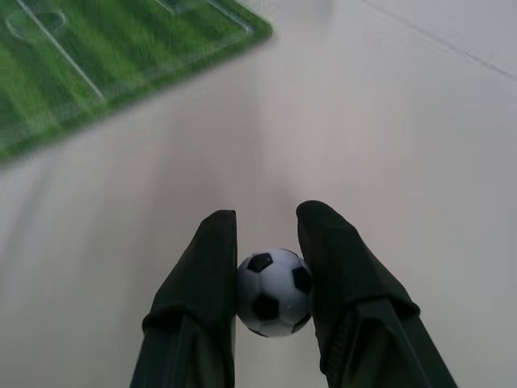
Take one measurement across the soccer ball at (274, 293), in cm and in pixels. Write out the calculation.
Real size ≈ 2.1 cm
Edge pixels: (274, 249), (274, 336)
Size in the image = 336 - 249 = 87 px
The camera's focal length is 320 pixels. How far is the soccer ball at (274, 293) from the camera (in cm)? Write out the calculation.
Distance from the camera = focal length * real size / size in the image = 320 * 2.1 / 87 = 7.7 cm
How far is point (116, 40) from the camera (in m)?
0.191
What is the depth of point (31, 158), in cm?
14.7
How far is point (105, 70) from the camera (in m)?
0.181
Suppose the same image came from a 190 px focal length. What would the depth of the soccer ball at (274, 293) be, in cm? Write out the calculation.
Distance from the camera = focal length * real size / size in the image = 190 * 2.1 / 87 = 4.6 cm
